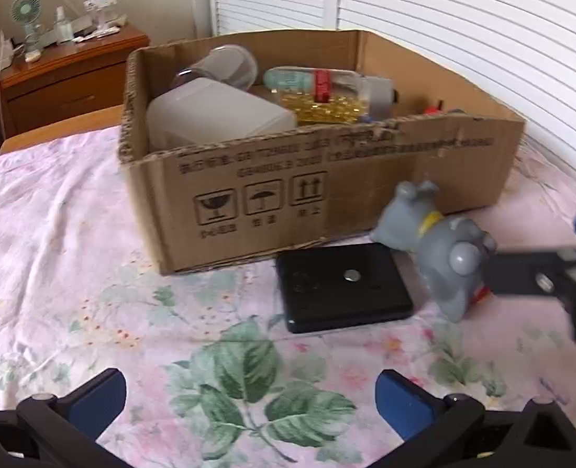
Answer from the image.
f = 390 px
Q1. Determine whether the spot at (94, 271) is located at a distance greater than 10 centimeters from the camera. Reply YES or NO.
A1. YES

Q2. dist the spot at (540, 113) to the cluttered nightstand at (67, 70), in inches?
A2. 41.0 inches

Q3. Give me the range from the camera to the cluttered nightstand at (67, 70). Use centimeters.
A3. 85.0 centimeters

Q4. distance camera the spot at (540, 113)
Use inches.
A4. 17.4 inches

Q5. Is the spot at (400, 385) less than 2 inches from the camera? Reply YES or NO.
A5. NO

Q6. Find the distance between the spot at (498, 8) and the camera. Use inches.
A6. 16.8 inches

